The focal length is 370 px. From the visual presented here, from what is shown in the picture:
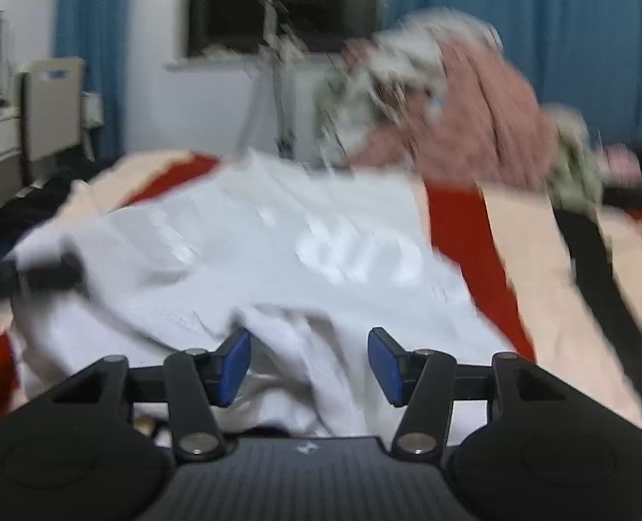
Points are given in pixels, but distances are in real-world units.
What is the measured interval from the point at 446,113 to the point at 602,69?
44.00 inches

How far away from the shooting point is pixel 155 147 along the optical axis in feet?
5.615

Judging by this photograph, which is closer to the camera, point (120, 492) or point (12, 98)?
point (120, 492)

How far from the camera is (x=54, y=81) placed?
94.2 cm

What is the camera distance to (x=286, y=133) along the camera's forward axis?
4.571 feet

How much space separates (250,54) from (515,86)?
1.165 meters

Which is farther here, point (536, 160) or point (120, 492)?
point (536, 160)

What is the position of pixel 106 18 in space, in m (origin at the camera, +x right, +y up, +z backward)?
(-1.045, 1.180, -1.313)

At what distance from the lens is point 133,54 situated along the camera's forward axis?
59.03 inches

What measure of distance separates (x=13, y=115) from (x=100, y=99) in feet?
1.944

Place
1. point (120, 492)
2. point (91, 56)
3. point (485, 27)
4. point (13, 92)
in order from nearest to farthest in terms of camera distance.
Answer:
point (120, 492) → point (485, 27) → point (13, 92) → point (91, 56)

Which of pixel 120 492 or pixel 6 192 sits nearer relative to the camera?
pixel 120 492

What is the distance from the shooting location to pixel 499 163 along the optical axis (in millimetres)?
991

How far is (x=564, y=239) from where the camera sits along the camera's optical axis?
451 mm

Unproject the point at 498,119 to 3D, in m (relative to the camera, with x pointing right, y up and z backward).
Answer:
(0.521, 0.406, -0.945)

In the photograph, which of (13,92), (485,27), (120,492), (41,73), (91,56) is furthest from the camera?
(91,56)

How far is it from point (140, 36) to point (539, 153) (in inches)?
71.92

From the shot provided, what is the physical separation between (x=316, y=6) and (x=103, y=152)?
1.267 meters

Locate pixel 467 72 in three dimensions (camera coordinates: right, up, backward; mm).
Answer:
(432, 545, -930)

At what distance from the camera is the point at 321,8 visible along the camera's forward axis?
1452mm

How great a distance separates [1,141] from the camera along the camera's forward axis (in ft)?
3.009

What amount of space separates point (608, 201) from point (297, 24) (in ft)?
4.890

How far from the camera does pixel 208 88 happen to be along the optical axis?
1.565m
